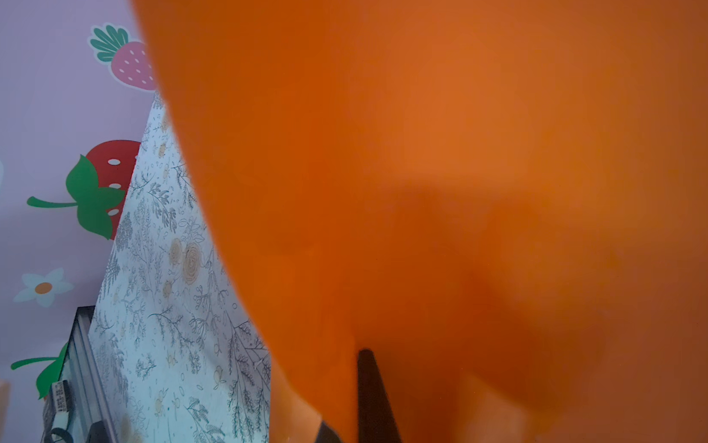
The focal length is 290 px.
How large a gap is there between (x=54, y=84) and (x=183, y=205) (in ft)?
0.929

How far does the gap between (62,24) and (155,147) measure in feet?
0.633

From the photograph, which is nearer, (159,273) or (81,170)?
(159,273)

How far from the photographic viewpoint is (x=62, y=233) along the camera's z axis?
460 mm

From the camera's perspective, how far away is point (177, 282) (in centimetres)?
31.1

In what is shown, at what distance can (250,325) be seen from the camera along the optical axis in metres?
0.230

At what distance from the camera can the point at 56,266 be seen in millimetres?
471

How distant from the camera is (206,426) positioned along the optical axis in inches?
9.89

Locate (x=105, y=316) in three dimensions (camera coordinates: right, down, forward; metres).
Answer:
(-0.365, 0.129, 0.438)

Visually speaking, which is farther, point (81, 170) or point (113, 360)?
point (81, 170)

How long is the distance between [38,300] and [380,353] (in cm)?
60.0

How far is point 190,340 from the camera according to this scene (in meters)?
0.282

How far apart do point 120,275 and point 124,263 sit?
1.8 centimetres

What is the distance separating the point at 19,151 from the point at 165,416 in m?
0.393

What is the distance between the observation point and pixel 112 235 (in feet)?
1.667

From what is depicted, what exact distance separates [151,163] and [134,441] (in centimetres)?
30.8

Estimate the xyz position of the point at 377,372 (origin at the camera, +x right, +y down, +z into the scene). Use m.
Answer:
(0.007, 0.040, 0.084)

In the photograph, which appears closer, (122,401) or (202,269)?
(202,269)

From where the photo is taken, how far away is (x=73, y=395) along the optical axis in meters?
0.464

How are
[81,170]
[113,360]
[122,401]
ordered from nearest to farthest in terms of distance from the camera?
[122,401]
[113,360]
[81,170]

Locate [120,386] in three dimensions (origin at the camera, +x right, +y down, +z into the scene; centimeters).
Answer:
(-28.7, 18.9, 37.1)

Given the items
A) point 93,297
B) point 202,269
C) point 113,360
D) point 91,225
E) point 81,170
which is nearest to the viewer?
point 202,269

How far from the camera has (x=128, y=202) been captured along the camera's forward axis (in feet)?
1.435
